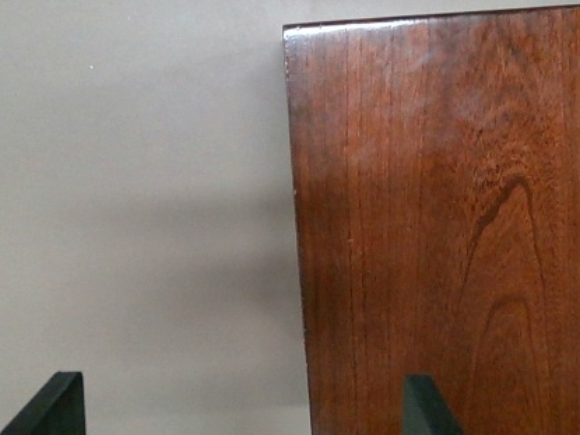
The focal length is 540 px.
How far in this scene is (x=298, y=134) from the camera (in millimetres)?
365

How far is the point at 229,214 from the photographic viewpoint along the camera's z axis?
0.591 m

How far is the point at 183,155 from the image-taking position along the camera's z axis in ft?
1.879

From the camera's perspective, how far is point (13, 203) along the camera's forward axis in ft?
1.904

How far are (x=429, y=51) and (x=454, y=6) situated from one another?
0.752 feet

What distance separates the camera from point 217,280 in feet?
2.003

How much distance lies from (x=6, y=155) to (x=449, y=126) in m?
0.457

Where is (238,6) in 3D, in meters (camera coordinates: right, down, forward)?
(-0.053, -0.214, 0.535)

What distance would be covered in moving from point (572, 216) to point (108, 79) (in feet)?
1.459

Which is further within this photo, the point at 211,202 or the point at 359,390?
the point at 211,202

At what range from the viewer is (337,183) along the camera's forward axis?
375 mm

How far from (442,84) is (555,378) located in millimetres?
241

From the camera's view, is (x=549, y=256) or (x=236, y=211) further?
(x=236, y=211)

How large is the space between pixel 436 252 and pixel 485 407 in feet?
0.437

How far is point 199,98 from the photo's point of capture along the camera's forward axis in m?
0.558

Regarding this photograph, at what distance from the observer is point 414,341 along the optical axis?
40.9 cm

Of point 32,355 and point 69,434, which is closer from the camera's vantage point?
point 69,434

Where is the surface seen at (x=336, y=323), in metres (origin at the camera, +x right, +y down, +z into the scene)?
(0.033, 0.077, 0.402)

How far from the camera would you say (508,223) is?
15.23 inches

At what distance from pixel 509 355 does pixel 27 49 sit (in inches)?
20.83

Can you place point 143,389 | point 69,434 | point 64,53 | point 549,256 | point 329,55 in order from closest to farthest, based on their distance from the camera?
point 69,434, point 329,55, point 549,256, point 64,53, point 143,389

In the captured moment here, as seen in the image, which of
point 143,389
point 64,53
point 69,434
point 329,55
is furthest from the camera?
point 143,389

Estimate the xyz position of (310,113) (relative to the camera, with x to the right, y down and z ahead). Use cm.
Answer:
(1.4, -7.0, 36.2)
